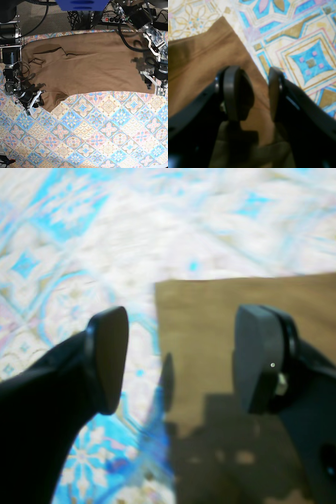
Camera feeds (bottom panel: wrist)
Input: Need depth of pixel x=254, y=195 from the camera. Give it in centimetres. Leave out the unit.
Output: 22
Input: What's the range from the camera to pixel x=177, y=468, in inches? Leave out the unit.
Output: 8
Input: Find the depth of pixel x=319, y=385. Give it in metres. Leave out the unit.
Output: 0.07
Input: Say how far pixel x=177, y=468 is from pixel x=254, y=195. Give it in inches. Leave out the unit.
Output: 9
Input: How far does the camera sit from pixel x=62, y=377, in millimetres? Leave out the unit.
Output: 74
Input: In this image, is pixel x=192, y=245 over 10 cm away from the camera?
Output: yes
